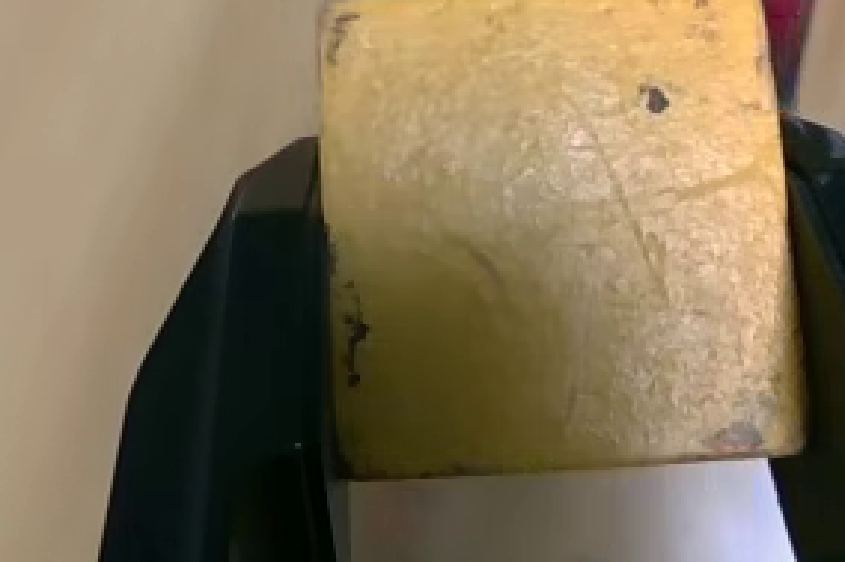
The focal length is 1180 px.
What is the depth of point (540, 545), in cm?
20.8
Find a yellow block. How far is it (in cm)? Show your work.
Location: (566, 233)
Edge pixels: (329, 241), (787, 213)
Size in the image = √((787 − 329)² + (241 − 213)²) = 459 px
True size ≈ 3.9 cm
Depth = focal length × true size ÷ size in the image = 1180 × 3.9 ÷ 459 = 10.0 cm
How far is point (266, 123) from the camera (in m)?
0.248
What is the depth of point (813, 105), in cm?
23.0
